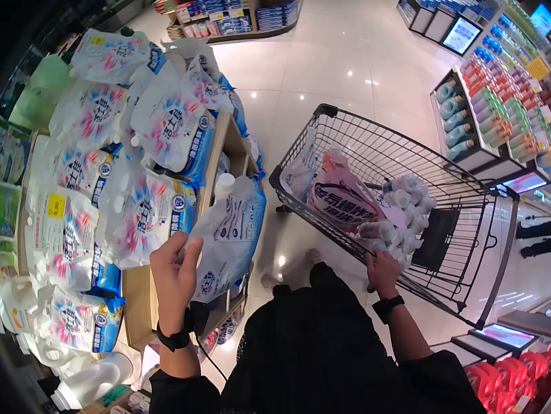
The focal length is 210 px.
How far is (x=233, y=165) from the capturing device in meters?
1.032

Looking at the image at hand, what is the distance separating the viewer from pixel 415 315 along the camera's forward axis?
1.262 m

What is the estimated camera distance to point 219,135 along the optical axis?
0.668 metres

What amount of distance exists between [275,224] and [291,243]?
15.9 centimetres

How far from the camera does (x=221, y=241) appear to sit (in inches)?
14.10

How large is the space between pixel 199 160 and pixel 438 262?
0.874 m

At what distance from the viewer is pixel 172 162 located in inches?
20.64

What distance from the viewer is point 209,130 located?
61.9cm

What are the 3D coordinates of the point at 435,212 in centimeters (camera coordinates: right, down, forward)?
(68.0, 1.9, 71.5)

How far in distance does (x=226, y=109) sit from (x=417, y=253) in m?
0.944

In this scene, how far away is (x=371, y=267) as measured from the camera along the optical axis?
498mm

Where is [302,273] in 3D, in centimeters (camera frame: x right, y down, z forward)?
(16.5, 41.8, 128.4)

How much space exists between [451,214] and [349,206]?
45.0 centimetres

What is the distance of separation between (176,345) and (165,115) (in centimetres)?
52.0

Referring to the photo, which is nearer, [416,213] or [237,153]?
[416,213]

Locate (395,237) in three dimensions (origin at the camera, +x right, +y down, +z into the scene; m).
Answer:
(0.457, 0.117, 0.715)

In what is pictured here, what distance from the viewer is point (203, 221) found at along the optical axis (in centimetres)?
27.4

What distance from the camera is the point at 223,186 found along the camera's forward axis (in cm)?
28.2

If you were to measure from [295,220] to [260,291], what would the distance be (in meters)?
0.522
